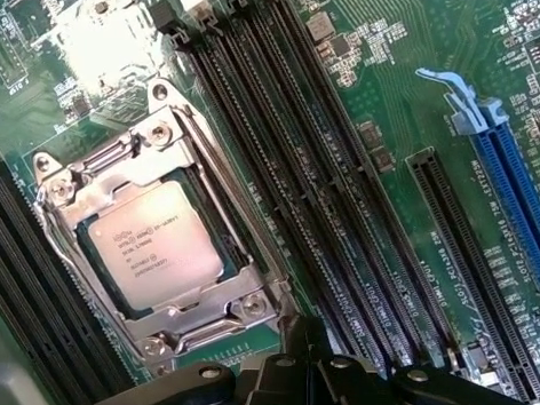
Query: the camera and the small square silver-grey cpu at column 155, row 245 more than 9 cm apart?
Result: Yes
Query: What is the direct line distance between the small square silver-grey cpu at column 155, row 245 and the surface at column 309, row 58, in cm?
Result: About 8.4 cm
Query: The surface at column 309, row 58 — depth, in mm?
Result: About 140 mm
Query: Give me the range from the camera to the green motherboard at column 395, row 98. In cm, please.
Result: About 14.4 cm
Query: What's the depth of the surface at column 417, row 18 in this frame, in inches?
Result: About 5.4 in
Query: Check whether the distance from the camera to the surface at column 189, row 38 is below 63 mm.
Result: No
